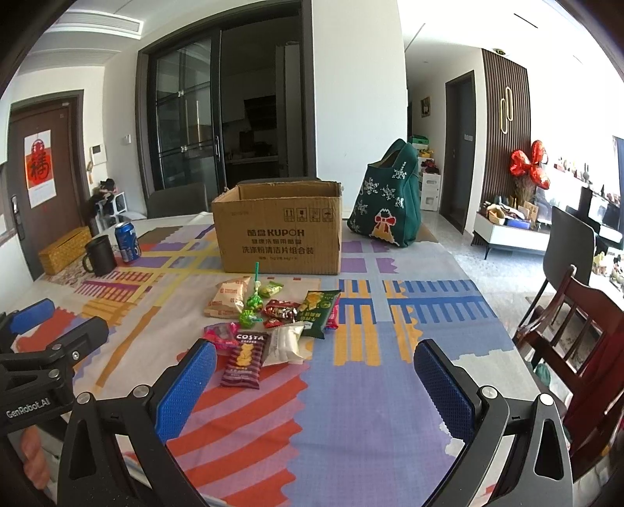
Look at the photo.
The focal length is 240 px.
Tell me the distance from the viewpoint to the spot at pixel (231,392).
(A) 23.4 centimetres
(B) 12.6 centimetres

(A) 23.4 centimetres

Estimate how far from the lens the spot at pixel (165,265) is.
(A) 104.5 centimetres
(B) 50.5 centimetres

(B) 50.5 centimetres

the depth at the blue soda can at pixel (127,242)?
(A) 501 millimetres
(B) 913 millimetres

(A) 501 millimetres

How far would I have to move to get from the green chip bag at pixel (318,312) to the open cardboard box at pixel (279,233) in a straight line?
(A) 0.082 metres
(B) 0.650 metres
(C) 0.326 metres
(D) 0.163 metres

(D) 0.163 metres

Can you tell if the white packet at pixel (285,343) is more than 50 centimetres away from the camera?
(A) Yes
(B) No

(B) No

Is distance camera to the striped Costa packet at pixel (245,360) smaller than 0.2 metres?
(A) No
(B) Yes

(A) No

